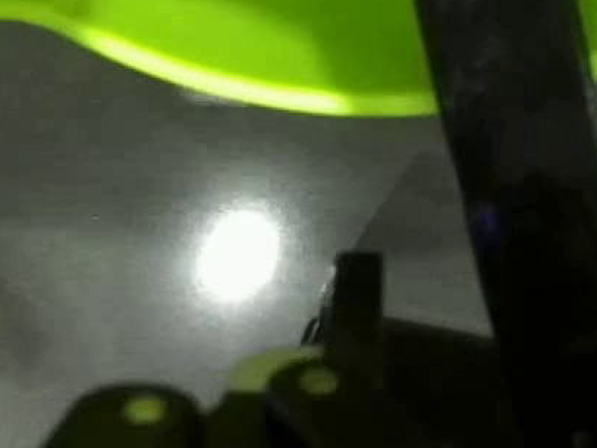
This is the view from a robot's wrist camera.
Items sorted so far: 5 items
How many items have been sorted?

5 items have been sorted so far.

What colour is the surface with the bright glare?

Grey

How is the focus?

Blurry and soft

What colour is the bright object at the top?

Bright lime green

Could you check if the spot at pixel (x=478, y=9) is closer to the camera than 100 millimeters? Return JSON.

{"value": false}

